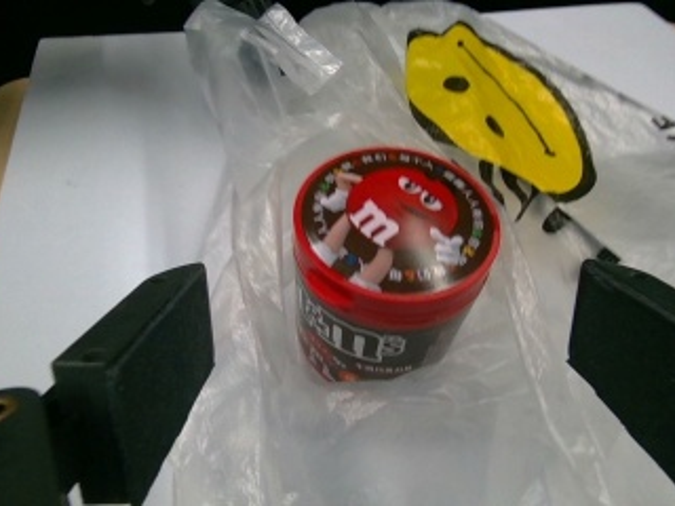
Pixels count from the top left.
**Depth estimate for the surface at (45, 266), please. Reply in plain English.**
Somewhere near 8.4 inches.

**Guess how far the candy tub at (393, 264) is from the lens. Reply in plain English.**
Its depth is about 5.1 inches.

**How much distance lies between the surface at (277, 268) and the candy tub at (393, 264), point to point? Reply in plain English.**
That's roughly 3.9 inches.

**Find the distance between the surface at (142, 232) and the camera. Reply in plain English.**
The surface at (142, 232) sits about 9.0 inches away.

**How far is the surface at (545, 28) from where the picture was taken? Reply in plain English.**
Depth: 14.7 inches.

